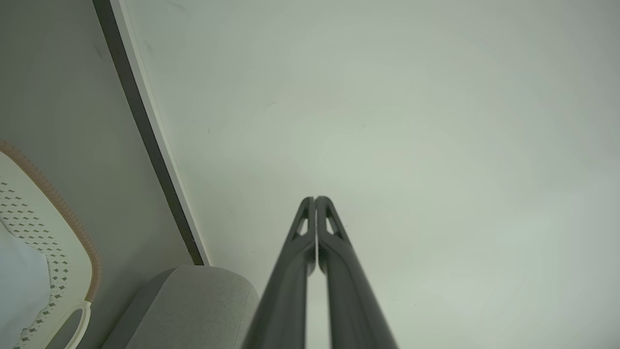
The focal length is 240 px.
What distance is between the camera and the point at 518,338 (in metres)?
1.18

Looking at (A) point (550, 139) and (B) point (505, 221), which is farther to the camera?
(B) point (505, 221)

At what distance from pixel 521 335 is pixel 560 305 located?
0.28m

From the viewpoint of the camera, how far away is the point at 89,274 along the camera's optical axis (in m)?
0.37

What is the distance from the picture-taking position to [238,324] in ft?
1.85

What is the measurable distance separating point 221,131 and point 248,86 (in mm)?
149

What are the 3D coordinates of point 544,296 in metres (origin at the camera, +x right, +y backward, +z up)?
(1.029, -0.976, -0.486)

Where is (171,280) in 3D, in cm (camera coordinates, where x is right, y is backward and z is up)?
(-37.6, -63.5, -26.1)

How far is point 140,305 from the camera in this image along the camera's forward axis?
59.0 cm

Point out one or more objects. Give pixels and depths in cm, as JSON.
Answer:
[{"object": "basket", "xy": [49, 232], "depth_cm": 32.8}]

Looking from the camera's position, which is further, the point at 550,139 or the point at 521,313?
the point at 521,313

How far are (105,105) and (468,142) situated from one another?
0.91 m

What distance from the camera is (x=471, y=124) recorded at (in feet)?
1.97

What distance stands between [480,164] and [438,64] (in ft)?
1.03

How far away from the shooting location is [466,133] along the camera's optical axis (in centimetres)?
61.2

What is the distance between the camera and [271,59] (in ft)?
1.77

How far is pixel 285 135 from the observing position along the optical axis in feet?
2.10

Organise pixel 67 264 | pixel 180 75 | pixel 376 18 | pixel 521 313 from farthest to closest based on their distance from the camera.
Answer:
pixel 521 313 > pixel 180 75 > pixel 376 18 > pixel 67 264
